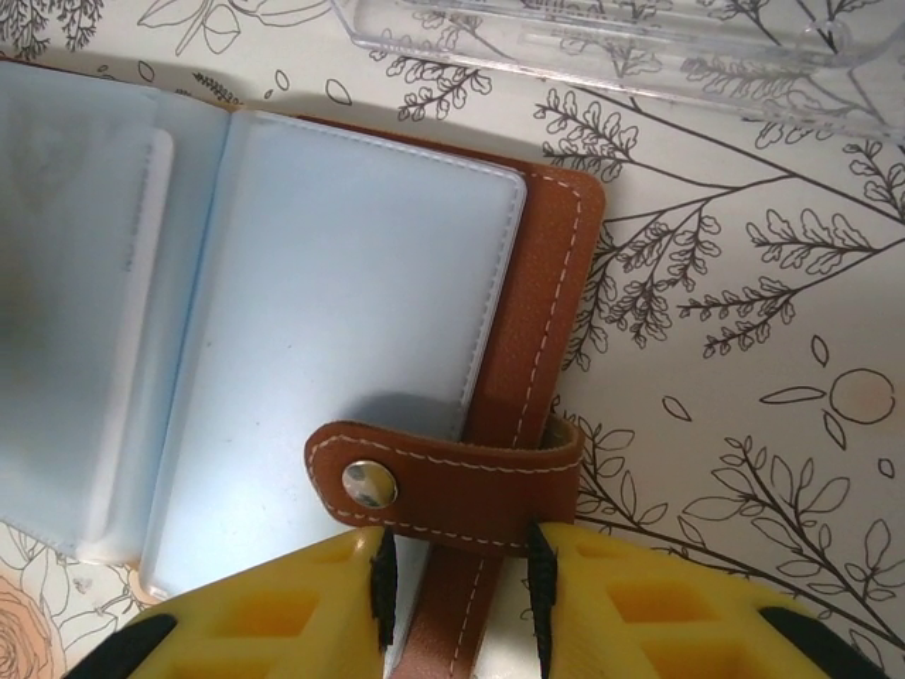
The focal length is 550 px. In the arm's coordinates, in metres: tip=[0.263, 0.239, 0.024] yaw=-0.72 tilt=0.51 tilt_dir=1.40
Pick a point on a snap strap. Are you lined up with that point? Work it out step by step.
Snap strap: pixel (453, 467)
Where the gripper would land: (463, 549)
Gap right in the image ≈ 0.001 m
Gap up in the image ≈ 0.016 m
Image right, in the arm's axes = (cos(yaw), sin(yaw)) = (cos(-0.72), sin(-0.72)) = (0.752, -0.659)
Image up, in the arm's axes = (-sin(yaw), cos(yaw)) = (0.659, 0.752)
Move = gap right × image right + gap up × image up = 0.001 × (0.752, -0.659) + 0.016 × (0.659, 0.752) = (0.011, 0.011) m
Target = tip + move = (0.263, 0.239) + (0.011, 0.011) = (0.274, 0.250) m
Distance to move = √(0.011² + 0.011²) = 0.016 m
Lined up (within 0.02 m)? 0.016 < 0.02, so yes
